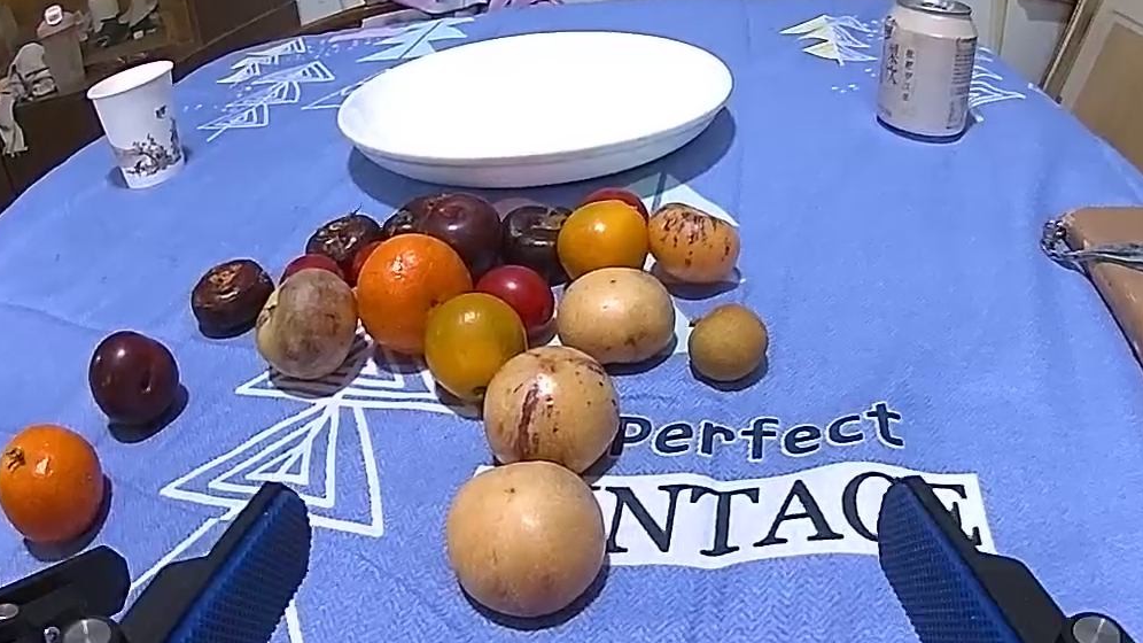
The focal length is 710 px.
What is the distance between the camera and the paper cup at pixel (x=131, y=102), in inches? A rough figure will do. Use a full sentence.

Looking through the camera, the paper cup at pixel (x=131, y=102) is about 17 inches away.

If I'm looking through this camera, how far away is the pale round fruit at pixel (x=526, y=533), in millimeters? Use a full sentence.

The pale round fruit at pixel (x=526, y=533) sits 173 millimeters from the camera.

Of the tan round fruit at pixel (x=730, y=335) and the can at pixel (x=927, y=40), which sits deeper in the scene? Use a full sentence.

Of the tan round fruit at pixel (x=730, y=335) and the can at pixel (x=927, y=40), the one farther from the camera is the can.

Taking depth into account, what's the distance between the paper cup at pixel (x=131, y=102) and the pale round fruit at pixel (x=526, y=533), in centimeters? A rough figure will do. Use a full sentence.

The 3D distance between the paper cup at pixel (x=131, y=102) and the pale round fruit at pixel (x=526, y=533) comes to 45 centimeters.

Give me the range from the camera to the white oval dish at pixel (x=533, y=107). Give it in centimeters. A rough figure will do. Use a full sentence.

The white oval dish at pixel (x=533, y=107) appears at a camera distance of 49 centimeters.

